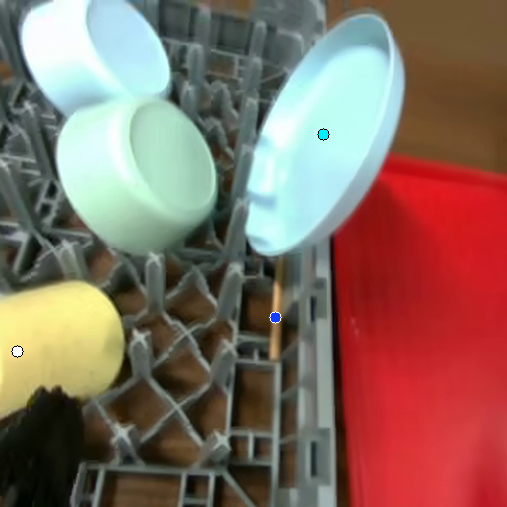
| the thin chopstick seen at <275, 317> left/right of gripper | left |
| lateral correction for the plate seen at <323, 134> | right |
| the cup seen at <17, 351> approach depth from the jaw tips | 107 mm |
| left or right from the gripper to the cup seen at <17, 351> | left |
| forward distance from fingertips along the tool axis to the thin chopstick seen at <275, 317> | 232 mm |
